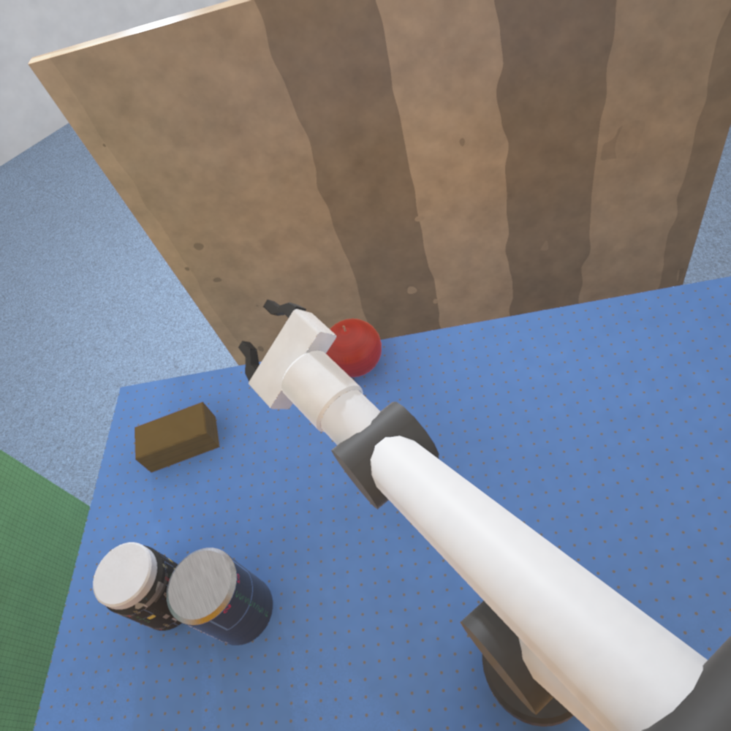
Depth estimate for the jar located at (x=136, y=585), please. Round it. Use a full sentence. From the viewpoint of this photo, the jar located at (x=136, y=585) is 59 centimeters away.
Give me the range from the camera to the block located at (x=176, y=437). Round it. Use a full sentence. The block located at (x=176, y=437) is at a depth of 77 centimeters.
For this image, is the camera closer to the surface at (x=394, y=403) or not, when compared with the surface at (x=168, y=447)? yes
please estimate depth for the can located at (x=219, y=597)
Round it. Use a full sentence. Relative to the camera, the can located at (x=219, y=597) sits at a depth of 56 centimeters.
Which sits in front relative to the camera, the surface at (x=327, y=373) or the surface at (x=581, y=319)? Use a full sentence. Between the surface at (x=581, y=319) and the surface at (x=327, y=373), the nearer to the camera turns out to be the surface at (x=327, y=373).
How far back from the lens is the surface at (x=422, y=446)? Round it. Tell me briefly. The surface at (x=422, y=446) is at a depth of 56 centimeters.
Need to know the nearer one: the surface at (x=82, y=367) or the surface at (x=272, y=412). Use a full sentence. When the surface at (x=82, y=367) and the surface at (x=272, y=412) are compared by distance to the camera, the closer is the surface at (x=272, y=412).
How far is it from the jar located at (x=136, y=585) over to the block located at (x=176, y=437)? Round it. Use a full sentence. From the jar located at (x=136, y=585) to the block located at (x=176, y=437) it is 22 centimeters.
